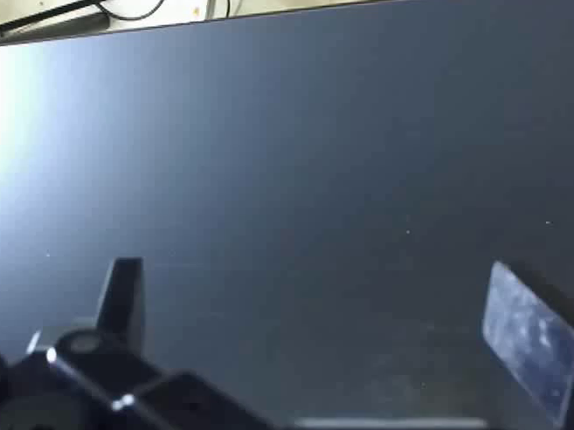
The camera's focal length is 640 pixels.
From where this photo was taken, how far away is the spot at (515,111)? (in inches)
23 inches.
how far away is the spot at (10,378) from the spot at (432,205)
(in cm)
55 centimeters.
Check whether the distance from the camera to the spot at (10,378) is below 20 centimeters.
Yes.
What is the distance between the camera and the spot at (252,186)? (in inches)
24 inches.
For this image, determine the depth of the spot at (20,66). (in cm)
59 centimeters.
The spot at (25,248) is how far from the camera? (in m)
0.67 meters.
